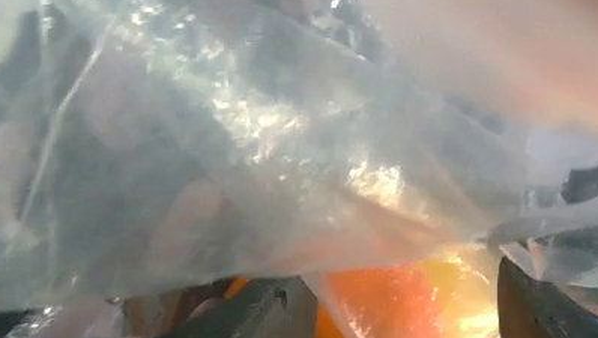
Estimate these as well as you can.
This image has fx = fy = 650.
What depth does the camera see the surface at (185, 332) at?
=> 9.9 cm
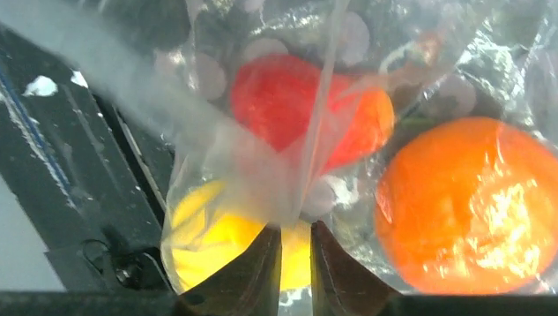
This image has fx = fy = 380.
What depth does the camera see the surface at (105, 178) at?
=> 27.7 cm
